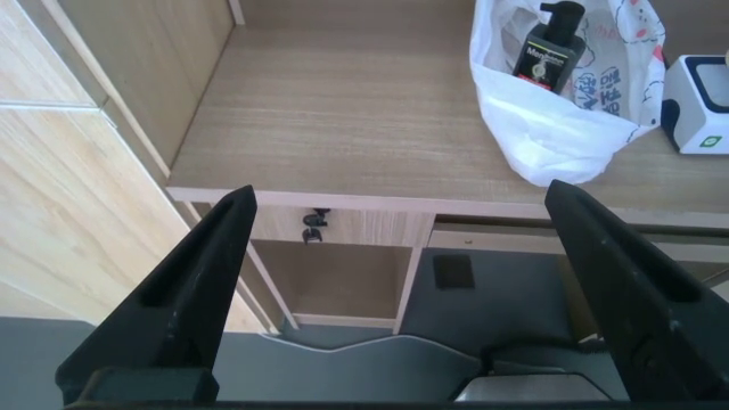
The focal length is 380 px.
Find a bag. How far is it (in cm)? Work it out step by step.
Pixel: (560, 132)
Opposite edges: (477, 93), (662, 93)
Apparent span = 662 - 477 = 185 px
Real span: about 20.6 cm
Depth = focal length * real span / apparent span = 380 * 20.6 / 185 = 42.3 cm
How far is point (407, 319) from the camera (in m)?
1.05
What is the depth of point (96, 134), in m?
0.35
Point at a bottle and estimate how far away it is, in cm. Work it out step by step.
Pixel: (553, 49)
Opposite edges: (530, 32), (581, 55)
Apparent span = sqrt((581 - 530)^2 + (55 - 32)^2) = 56 px
Real span: about 6.0 cm
Depth = focal length * real span / apparent span = 380 * 6.0 / 56 = 40.7 cm
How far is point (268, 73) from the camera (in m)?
0.52
